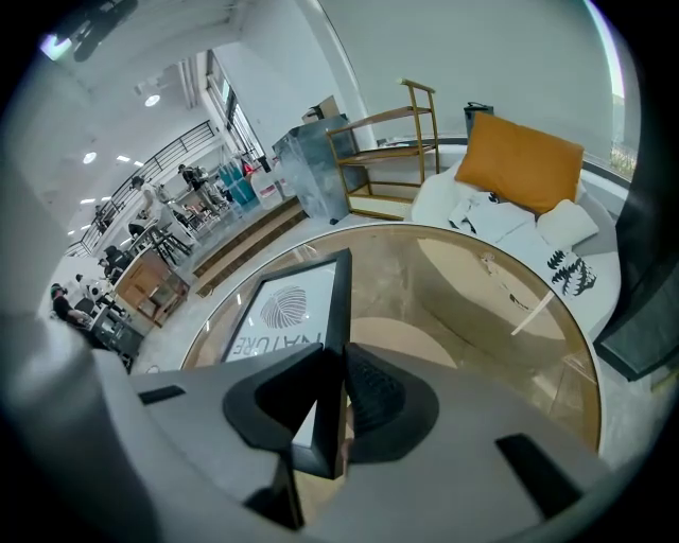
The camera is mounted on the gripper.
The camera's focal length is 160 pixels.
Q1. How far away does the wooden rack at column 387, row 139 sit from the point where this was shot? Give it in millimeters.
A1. 1234

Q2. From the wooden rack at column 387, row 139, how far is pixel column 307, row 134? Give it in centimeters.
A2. 79.8

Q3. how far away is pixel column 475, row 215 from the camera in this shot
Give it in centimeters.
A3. 51.0

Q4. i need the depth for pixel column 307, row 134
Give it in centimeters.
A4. 91.8

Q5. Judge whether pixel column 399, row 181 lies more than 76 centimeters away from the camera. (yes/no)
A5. Yes

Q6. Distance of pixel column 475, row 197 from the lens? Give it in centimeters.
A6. 54.3

